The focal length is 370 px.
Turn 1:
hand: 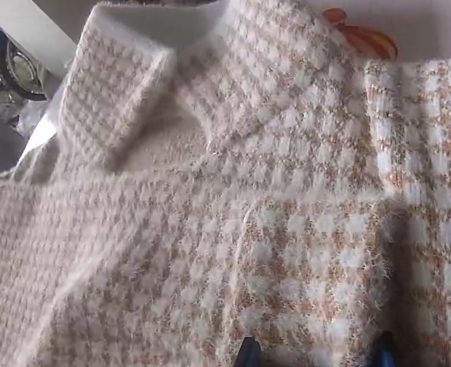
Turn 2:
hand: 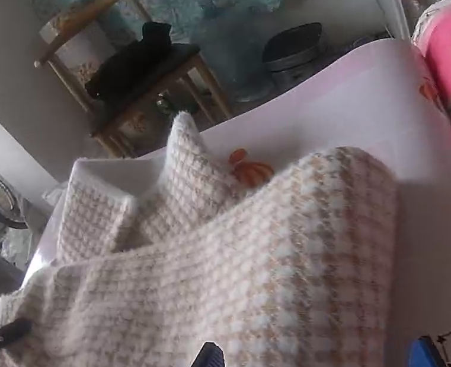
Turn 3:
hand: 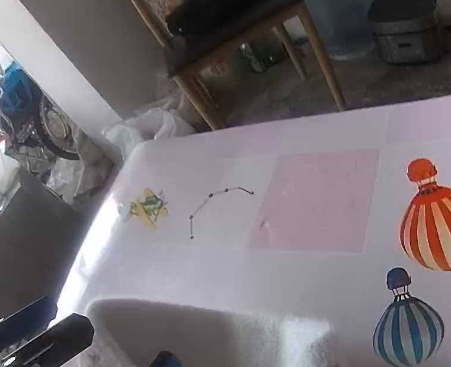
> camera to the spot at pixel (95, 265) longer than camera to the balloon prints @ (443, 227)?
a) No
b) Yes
b)
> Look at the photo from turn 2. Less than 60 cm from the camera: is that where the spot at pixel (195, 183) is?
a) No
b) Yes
b)
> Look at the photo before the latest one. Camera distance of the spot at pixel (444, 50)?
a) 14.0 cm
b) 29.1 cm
b)
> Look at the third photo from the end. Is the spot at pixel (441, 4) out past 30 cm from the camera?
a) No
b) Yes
a)
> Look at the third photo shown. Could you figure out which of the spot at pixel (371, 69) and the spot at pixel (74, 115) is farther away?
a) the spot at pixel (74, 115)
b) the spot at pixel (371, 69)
a)
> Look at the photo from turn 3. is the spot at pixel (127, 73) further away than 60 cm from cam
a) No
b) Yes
b)
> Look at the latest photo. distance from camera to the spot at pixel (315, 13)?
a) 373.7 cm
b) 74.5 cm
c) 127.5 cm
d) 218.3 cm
c)
